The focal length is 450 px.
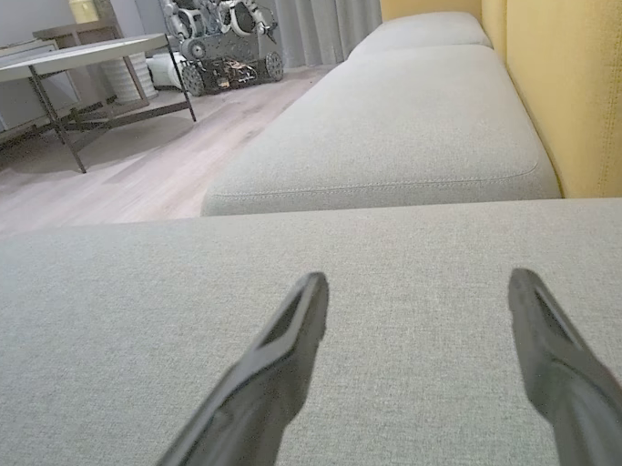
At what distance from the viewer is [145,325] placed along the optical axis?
376 millimetres

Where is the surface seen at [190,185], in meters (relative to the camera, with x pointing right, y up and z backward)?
(-0.431, 0.175, -1.802)

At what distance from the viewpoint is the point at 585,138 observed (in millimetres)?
529

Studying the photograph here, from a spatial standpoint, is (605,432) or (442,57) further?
(442,57)

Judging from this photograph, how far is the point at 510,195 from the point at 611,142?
0.146m

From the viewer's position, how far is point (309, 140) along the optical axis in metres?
0.783

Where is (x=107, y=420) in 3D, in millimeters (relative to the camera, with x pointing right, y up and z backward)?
(-123, -115, -302)

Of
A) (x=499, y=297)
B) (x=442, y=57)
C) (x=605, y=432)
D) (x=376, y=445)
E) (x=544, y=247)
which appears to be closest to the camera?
(x=605, y=432)

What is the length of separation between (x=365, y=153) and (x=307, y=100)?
43.0cm

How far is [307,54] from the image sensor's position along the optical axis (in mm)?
3798

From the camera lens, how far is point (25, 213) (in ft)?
6.156

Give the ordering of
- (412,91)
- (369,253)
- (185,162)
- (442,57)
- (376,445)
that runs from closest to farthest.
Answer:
(376,445) < (369,253) < (412,91) < (442,57) < (185,162)

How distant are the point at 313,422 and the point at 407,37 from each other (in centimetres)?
183.7

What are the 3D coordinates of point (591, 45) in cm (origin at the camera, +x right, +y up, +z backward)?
(33.0, 22.7, -48.4)

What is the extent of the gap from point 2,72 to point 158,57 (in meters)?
1.632

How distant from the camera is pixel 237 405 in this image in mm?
75

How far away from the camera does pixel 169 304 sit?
39.6cm

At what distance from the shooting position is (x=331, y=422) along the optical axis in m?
0.252

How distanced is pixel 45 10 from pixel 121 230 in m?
3.171

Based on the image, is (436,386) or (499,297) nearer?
(436,386)

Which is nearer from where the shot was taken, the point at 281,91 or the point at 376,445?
the point at 376,445

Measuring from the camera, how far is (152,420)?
29.1 cm

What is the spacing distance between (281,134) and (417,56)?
68.3cm
